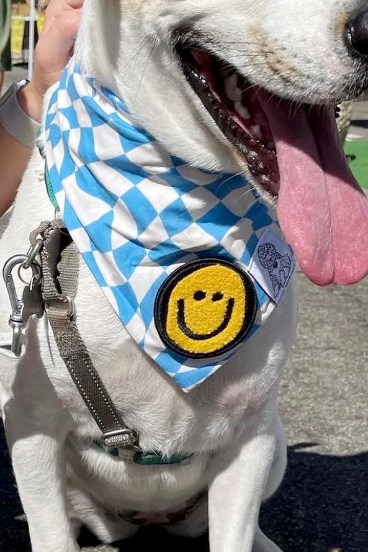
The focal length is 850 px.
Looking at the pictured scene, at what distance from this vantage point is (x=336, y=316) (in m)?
4.02

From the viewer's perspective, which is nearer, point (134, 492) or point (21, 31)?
point (134, 492)

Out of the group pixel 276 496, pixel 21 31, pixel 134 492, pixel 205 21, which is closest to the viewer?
pixel 205 21

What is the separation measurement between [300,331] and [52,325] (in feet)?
7.56

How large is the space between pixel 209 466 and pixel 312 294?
2.48 meters

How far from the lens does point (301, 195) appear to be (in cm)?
155

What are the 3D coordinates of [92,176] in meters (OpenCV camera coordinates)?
(-0.18, -0.20, 1.71)

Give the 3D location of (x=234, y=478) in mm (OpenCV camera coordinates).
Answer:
(108, 430, 1809)

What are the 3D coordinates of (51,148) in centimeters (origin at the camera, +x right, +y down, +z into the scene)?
(-28, -27, 178)

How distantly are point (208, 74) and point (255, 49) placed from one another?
132 millimetres

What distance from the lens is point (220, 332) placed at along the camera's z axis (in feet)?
5.57

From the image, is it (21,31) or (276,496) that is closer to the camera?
(276,496)

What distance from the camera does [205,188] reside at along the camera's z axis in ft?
5.56

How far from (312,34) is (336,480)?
63.9 inches

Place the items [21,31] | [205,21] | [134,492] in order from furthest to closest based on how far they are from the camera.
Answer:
1. [21,31]
2. [134,492]
3. [205,21]

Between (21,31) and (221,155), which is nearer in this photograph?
(221,155)

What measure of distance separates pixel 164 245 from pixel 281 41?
46 centimetres

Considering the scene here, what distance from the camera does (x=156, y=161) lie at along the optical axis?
1669mm

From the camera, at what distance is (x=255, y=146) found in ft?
5.29

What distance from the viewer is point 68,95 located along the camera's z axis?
5.79ft

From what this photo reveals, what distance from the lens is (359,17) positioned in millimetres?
1437

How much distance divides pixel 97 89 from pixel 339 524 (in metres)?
1.47

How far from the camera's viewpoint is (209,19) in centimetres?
157
